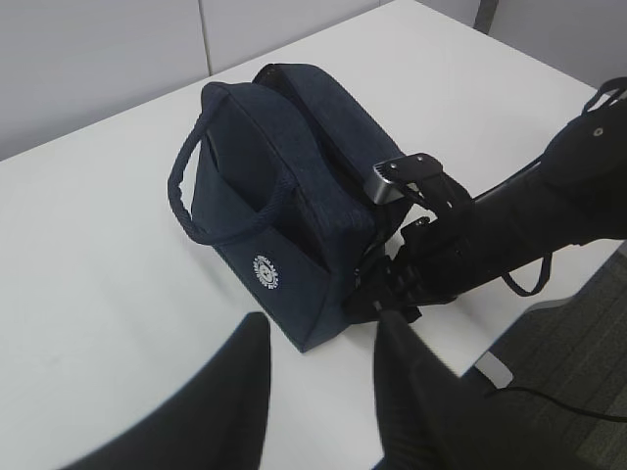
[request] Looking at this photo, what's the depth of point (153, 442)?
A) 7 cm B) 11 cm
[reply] A
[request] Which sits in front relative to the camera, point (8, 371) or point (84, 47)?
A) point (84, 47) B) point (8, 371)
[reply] B
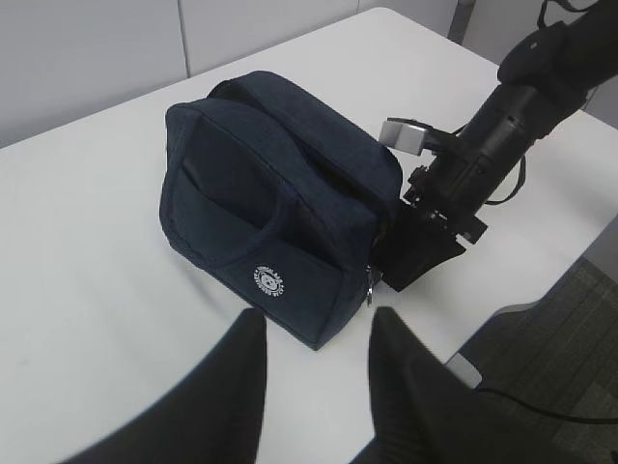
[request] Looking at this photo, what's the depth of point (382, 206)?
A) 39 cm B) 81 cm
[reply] A
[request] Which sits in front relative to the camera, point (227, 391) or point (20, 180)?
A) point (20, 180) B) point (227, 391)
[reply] B
